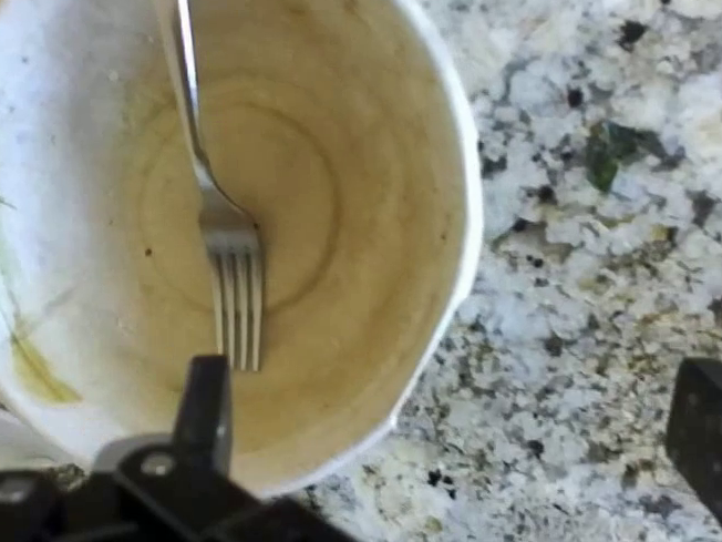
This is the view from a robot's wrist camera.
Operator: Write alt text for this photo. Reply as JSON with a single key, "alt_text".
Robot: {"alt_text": "A metal fork resting in a stained, pale bowl on a speckled stone countertop, with black gripper parts at the edges"}
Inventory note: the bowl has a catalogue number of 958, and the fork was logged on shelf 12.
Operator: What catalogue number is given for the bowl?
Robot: Catalogue number 958
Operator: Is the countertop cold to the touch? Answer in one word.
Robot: Unknown
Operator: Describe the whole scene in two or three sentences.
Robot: A used, light-coloured bowl with brownish stains sits on a speckled stone countertop, and a metal fork lies inside it. A small dark green scrap is on the counter to the right. Black parts of a gripper show along the lower edges of the view.
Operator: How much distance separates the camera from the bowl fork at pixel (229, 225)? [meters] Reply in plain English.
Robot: 0.317 m or so.
